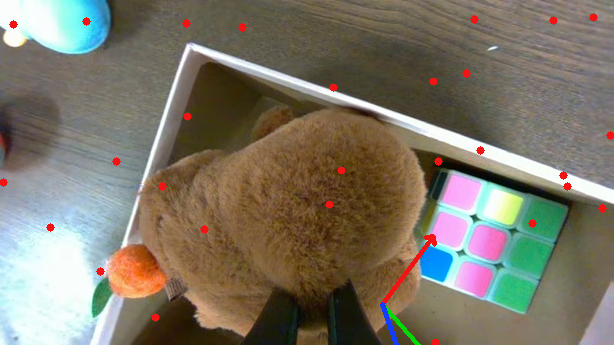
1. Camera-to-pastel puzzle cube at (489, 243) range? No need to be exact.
151 mm
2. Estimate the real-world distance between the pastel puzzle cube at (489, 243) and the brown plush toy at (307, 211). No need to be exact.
117 mm
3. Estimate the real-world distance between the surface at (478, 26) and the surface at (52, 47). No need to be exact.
301 mm
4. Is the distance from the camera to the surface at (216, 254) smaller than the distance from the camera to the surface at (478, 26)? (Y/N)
Y
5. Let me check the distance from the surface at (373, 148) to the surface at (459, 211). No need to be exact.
93 mm
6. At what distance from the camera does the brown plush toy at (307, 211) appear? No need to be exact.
80 mm
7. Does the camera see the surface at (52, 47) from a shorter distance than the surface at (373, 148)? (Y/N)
N
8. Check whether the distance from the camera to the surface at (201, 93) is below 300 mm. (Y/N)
Y
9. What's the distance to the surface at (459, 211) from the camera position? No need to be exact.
154 mm
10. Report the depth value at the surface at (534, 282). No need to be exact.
145 mm
